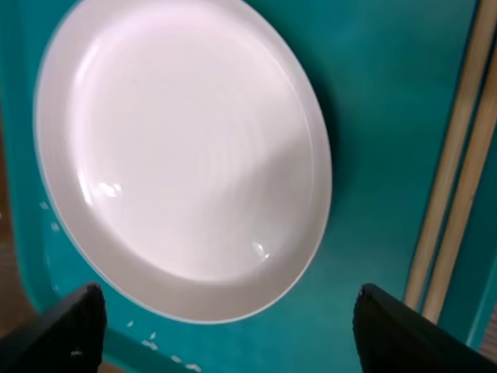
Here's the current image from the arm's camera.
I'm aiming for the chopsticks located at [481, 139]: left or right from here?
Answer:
I'm going with right.
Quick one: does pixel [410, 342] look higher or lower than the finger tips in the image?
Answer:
Pixel [410, 342] is lower in the image.
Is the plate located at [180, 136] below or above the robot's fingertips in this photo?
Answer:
The plate located at [180, 136] appears above the robot's fingertips in the photo.
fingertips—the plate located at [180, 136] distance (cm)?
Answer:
Something like 12.5 centimetres.
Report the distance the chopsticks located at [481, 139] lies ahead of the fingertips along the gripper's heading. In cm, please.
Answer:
Still 6.3 centimetres.
